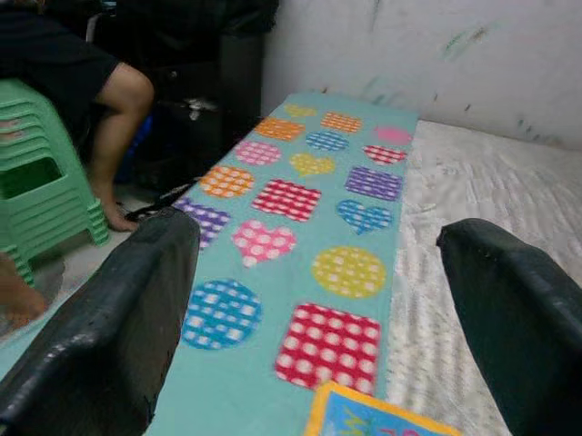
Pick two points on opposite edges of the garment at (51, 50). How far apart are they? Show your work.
Real size ≈ 17.7 cm
Edge pixels: (30, 85), (65, 28)
Apparent size = sqrt((65 - 30)^2 + (85 - 28)^2) = 67 px
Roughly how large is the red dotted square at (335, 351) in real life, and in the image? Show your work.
Real size ≈ 13.3 cm
Edge pixels: (283, 339), (376, 362)
Apparent size = sqrt((376 - 283)^2 + (362 - 339)^2) = 96 px
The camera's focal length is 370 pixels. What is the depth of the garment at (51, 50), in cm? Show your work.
Distance = focal length * real size / apparent size = 370 * 17.7 / 67 = 97.7 cm
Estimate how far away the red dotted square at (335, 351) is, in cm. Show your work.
Distance = focal length * real size / apparent size = 370 * 13.3 / 96 = 51.3 cm
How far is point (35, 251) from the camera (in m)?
1.016
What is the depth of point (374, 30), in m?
1.285
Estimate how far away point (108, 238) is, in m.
1.212
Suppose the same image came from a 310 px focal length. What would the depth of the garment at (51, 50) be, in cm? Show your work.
Distance = focal length * real size / apparent size = 310 * 17.7 / 67 = 81.9 cm
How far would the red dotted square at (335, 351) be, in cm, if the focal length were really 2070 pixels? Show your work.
Distance = focal length * real size / apparent size = 2070 * 13.3 / 96 = 286.8 cm
